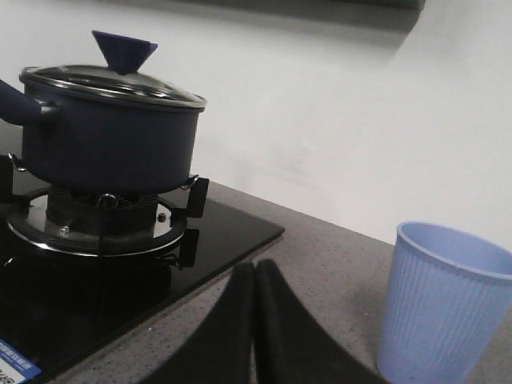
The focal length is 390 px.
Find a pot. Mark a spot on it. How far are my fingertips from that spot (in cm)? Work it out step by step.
Where the fingertips would meet: pixel (263, 290), depth ≈ 11.7 cm
Pot: pixel (110, 130), depth ≈ 32.6 cm
Forward = object depth − fingertip depth = 32.6 − 11.7 = 20.9 cm
Right of the fingertips ≈ -12.1 cm
Down from the fingertips ≈ -7.5 cm
Distance = √(forward² + right² + down²) = √(20.9² + (-12.1)² + (-7.5)²) = 25.3 cm
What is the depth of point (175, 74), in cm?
66.4
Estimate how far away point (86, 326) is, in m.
0.269
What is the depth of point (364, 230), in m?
0.571
